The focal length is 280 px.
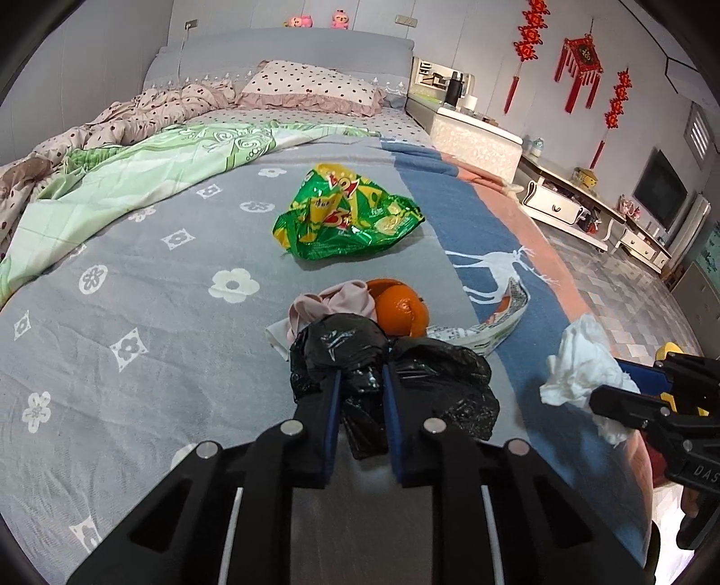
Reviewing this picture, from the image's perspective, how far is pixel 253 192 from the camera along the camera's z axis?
14.02 inches

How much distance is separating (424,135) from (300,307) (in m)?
1.073

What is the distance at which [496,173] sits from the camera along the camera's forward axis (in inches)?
41.92

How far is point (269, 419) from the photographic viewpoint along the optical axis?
0.158 meters

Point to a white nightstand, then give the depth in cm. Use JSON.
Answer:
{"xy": [477, 140], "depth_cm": 96.7}

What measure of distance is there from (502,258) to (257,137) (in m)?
0.555

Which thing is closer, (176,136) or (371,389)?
(371,389)

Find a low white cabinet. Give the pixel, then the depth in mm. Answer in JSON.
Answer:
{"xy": [558, 203], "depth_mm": 1604}

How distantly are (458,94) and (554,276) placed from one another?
172.2cm

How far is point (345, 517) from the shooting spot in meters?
0.121

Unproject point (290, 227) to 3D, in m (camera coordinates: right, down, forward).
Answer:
(-0.064, -0.073, 0.245)

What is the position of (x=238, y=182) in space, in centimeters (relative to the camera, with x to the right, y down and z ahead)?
(-19.4, -19.9, 37.9)

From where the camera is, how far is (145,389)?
0.150 metres

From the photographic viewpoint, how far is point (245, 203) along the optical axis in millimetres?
332

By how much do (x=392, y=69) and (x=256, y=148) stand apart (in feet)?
5.070

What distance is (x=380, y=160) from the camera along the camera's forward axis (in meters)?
0.482

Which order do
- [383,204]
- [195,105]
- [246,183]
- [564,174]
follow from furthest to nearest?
[564,174], [195,105], [246,183], [383,204]

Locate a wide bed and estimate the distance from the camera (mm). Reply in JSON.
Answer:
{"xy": [135, 315], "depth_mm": 189}

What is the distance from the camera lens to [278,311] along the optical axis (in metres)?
0.221

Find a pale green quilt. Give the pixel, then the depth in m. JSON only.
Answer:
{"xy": [149, 167], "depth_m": 0.378}

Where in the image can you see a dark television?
(659, 194)

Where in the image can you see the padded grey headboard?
(288, 54)

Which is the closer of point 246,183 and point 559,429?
point 559,429
